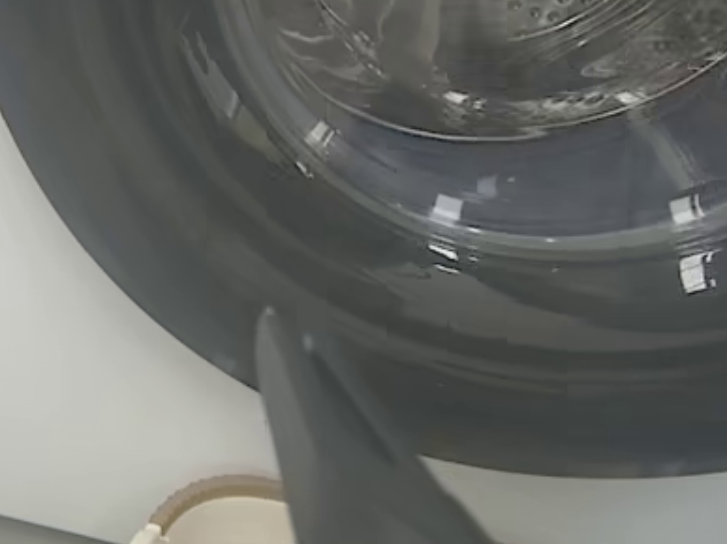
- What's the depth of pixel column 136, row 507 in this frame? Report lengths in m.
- Somewhere near 0.568 meters.
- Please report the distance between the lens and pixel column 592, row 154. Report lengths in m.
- 0.484 meters.
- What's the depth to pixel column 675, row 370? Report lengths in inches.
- It's about 18.6 inches away.
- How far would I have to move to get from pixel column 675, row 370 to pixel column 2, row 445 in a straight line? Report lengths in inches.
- They're about 14.1 inches apart.
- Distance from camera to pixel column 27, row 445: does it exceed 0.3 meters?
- Yes.
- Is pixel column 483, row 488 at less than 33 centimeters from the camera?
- No.
